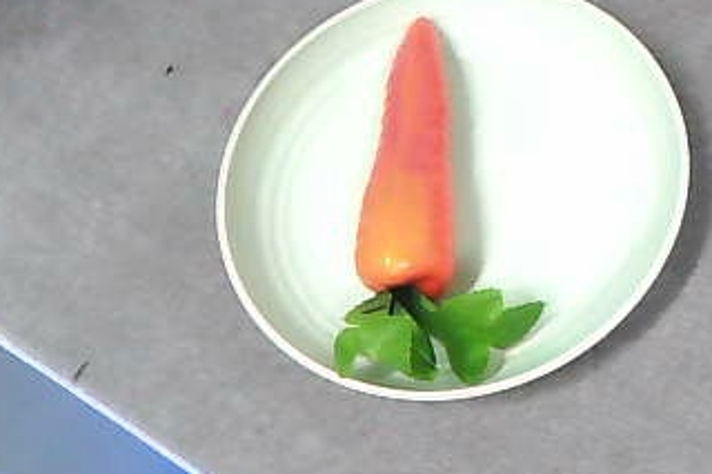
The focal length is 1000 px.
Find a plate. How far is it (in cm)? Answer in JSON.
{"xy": [568, 125], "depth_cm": 43.5}
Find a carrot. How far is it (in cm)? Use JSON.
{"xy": [406, 219], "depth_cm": 39.3}
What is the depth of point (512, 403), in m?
0.402
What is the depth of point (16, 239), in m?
0.473
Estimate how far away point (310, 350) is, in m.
0.404
